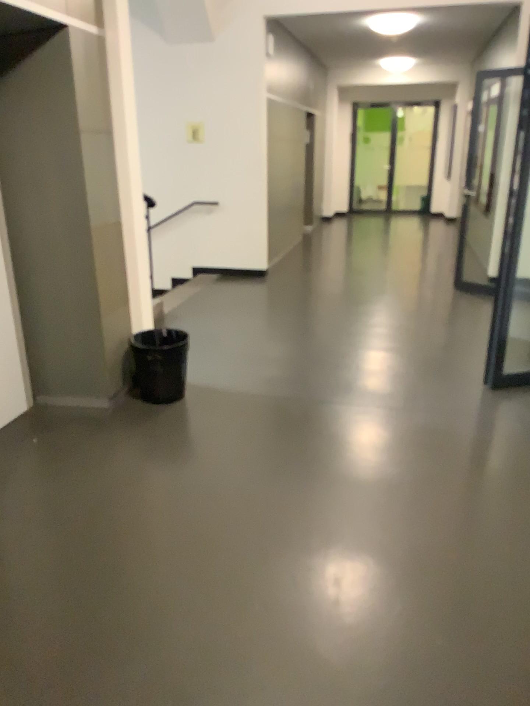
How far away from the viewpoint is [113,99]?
323 centimetres

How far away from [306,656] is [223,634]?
0.28 meters

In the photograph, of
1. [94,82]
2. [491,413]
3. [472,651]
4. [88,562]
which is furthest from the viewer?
[491,413]

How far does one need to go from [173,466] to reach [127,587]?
860mm

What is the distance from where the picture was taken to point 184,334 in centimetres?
423

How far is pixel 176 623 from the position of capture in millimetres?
1941

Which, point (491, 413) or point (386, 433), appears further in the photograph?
point (491, 413)

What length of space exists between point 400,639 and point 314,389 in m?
2.06

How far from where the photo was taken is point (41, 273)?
3.31 m

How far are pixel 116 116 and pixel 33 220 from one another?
29.4 inches

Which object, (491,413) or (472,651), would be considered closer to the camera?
(472,651)

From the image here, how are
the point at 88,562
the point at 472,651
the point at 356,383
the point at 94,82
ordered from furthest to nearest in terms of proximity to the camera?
1. the point at 356,383
2. the point at 94,82
3. the point at 88,562
4. the point at 472,651

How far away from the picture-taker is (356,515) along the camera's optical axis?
2.51 metres

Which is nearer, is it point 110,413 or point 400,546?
point 400,546

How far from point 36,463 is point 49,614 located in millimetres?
1105

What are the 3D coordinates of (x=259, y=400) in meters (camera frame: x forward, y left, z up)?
(3.67, 0.03, -0.34)

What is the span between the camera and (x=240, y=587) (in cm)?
210

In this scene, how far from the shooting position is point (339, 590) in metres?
2.08

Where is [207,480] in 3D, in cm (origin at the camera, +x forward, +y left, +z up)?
(280, 27, -65)

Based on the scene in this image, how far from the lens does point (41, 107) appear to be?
3.01 m

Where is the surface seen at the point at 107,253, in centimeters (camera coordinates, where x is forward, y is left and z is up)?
(342, 92, 54)

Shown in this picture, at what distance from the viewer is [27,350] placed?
350cm

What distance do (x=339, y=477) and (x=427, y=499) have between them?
421 mm
